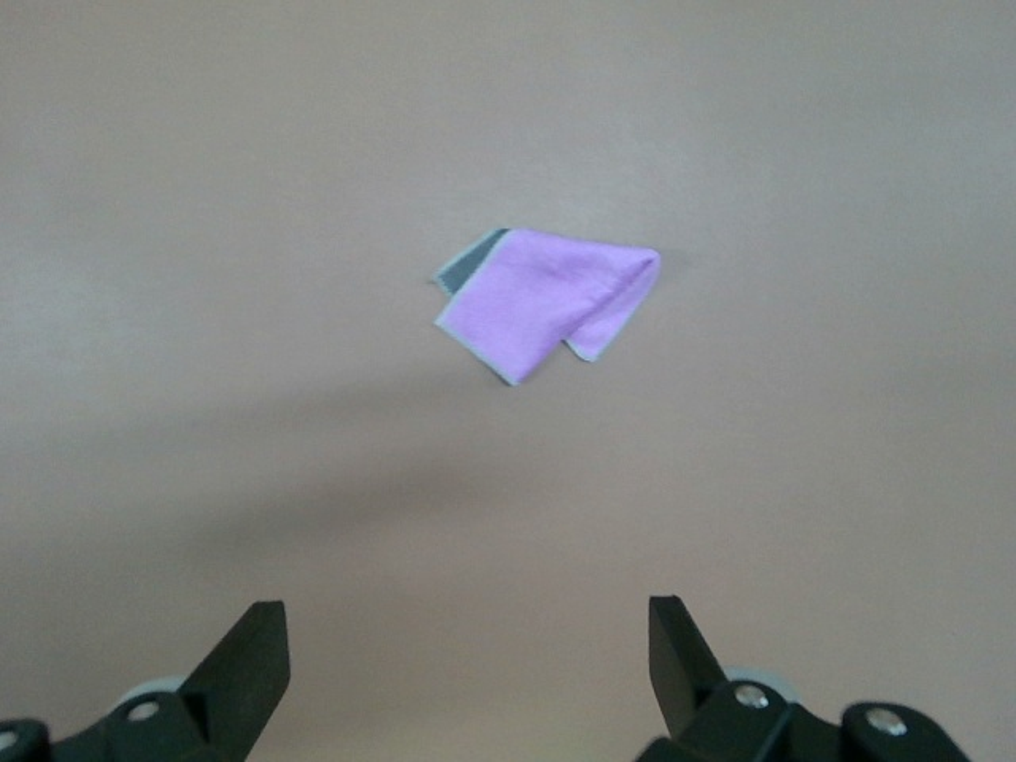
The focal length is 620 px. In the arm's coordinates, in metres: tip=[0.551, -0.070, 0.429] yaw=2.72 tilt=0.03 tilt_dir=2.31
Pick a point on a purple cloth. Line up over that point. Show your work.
Purple cloth: at (545, 289)
Spot straight below the gripper: (482, 387)
Error right in the image ≈ 0.061 m
Error up in the image ≈ 0.093 m
Image right, in the arm's axes = (cos(yaw), sin(yaw)) = (cos(2.72), sin(2.72)) = (-0.912, 0.409)
Image up, in the arm's axes = (-sin(yaw), cos(yaw)) = (-0.409, -0.912)
Move = error right × image right + error up × image up = 0.061 × (-0.912, 0.409) + 0.093 × (-0.409, -0.912) = (-0.094, -0.060) m
New position = tip + move = (0.551, -0.070) + (-0.094, -0.060) = (0.457, -0.130) m
Length of the move = √((-0.094)² + (-0.060)²) = 0.112 m
Lined up to begin with (within 0.02 m)? 0.112 ≥ 0.02, so no
